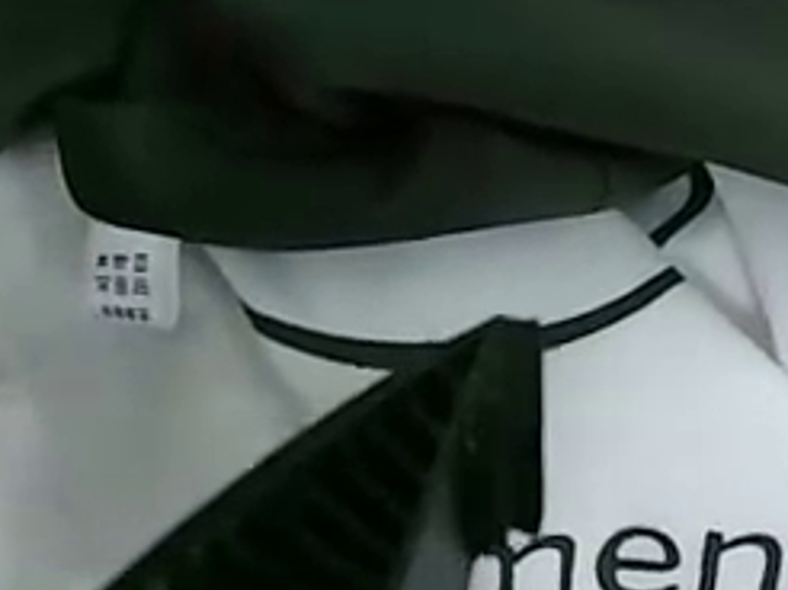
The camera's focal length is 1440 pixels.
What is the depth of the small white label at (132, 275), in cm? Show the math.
Actual size ≈ 1.2 cm
Endpoints: (132, 232), (132, 325)
Size in pixels = 325 − 232 = 93 px
Distance from the camera = focal length × actual size / size in pixels = 1440 × 1.2 / 93 = 18.6 cm
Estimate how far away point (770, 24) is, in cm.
19.1
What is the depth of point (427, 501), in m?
0.11
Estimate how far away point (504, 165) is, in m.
0.18
